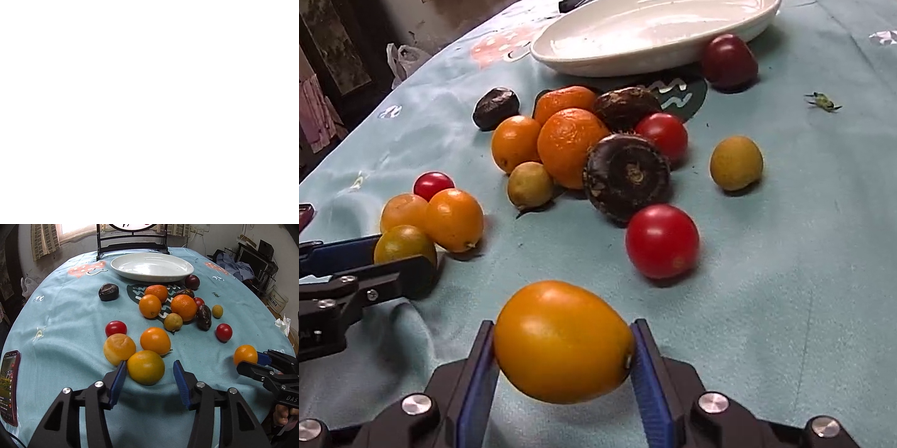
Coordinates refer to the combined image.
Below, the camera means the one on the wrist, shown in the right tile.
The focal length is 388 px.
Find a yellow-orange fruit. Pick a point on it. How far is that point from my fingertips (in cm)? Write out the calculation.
Where the fingertips would meet: pixel (570, 339), depth ≈ 12.9 cm
Yellow-orange fruit: pixel (563, 341), depth ≈ 10.0 cm
Ahead = object depth - fingertip depth = 10.0 - 12.9 = -2.9 cm
Right of the fingertips ≈ -0.2 cm
Down from the fingertips ≈ -0.8 cm
Straight-line distance = √(ahead² + right² + down²) = √((-2.9)² + (-0.2)² + (-0.8)²) = 3.0 cm
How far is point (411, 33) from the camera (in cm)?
153.4
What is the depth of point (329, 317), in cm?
11.9
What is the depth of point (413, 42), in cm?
156.7
